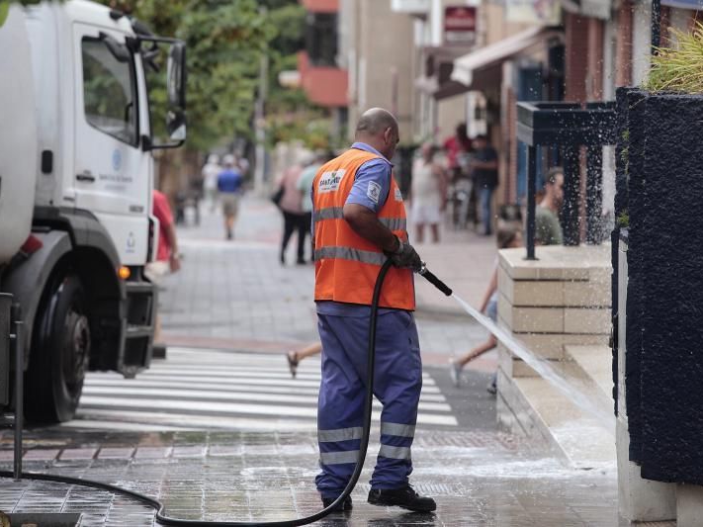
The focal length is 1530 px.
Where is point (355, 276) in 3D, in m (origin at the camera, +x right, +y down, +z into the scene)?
(0.02, 0.05, 6.33)

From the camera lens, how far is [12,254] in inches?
364

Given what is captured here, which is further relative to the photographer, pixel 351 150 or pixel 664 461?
pixel 351 150

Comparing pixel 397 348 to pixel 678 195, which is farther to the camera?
pixel 397 348

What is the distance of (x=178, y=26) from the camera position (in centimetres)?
1997

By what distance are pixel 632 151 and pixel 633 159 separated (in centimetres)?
3

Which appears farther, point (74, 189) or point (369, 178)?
point (74, 189)

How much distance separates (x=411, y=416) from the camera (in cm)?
634

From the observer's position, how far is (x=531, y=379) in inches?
397

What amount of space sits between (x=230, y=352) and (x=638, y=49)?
18.1 feet

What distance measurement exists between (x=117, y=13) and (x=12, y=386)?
11.0 feet

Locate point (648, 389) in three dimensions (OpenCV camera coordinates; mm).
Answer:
(1032, 437, 5330)

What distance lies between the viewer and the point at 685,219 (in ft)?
17.1

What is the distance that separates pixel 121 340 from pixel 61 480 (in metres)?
3.93

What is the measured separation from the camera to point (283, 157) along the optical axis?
240ft

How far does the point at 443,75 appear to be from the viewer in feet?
115

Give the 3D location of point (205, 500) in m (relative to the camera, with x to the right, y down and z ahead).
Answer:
(-0.62, 1.01, 6.52)

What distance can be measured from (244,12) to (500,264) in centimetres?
1092

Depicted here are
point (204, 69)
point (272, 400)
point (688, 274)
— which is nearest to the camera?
point (688, 274)

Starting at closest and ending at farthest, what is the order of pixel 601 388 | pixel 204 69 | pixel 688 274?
1. pixel 688 274
2. pixel 601 388
3. pixel 204 69

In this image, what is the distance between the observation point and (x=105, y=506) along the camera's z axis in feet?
20.7

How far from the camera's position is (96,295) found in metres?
10.7

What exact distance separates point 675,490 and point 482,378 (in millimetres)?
8061
